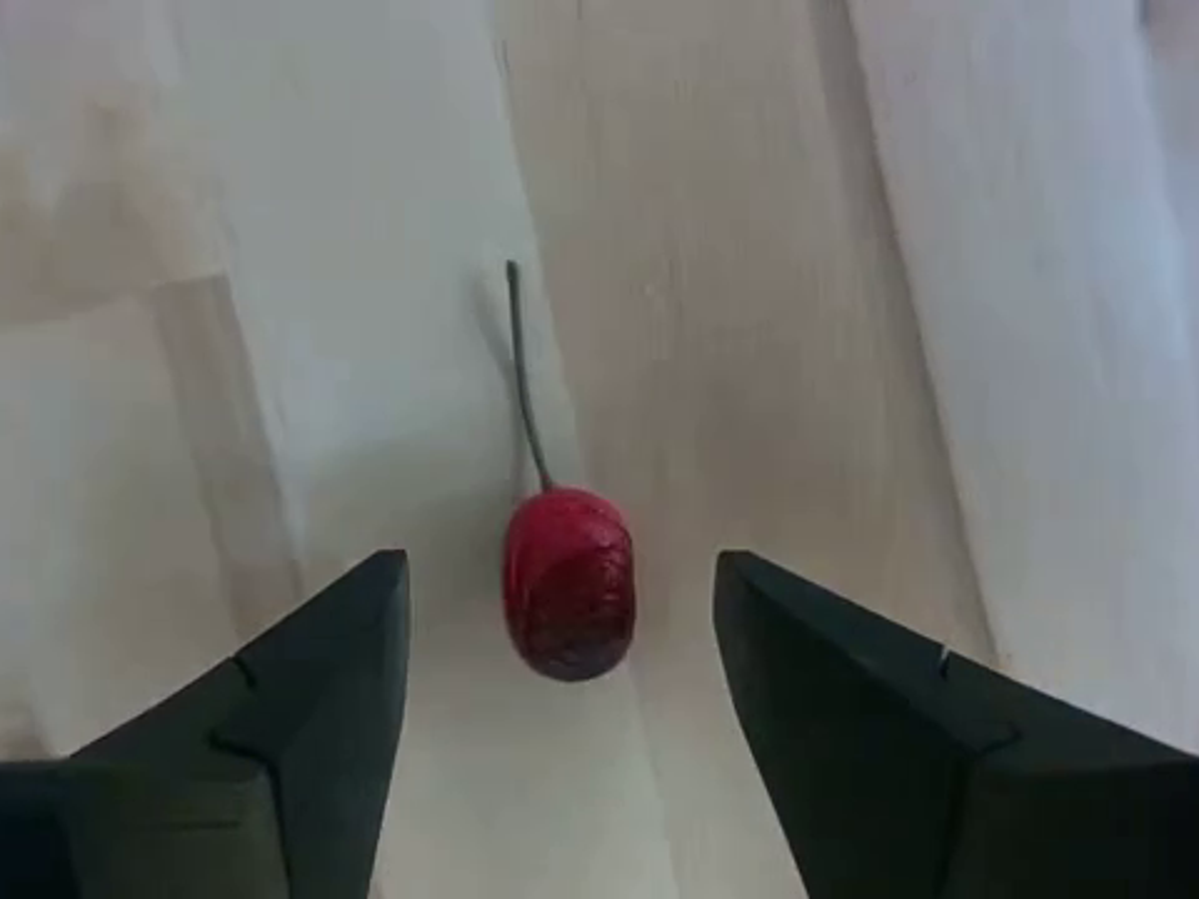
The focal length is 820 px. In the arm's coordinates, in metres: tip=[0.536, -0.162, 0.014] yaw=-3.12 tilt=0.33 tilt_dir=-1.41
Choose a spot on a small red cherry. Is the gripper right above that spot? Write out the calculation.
Small red cherry: at (568, 580)
Spot straight below the gripper: (585, 582)
Gap right in the image ≈ -0.002 m
Gap up in the image ≈ 0.001 m
Image right, in the arm's axes = (cos(yaw), sin(yaw)) = (cos(-3.12), sin(-3.12)) = (-1.000, -0.022)
Image up, in the arm's axes = (-sin(yaw), cos(yaw)) = (0.022, -1.000)
Move = gap right · image right + gap up · image up = -0.002 · (-1.000, -0.022) + 0.001 · (0.022, -1.000) = (0.002, -0.001) m
New position = tip + move = (0.536, -0.162) + (0.002, -0.001) = (0.538, -0.163) m
Distance to move = √(0.002² + (-0.001)²) = 0.002 m
Lined up (within 0.02 m)? 0.002 < 0.02, so yes
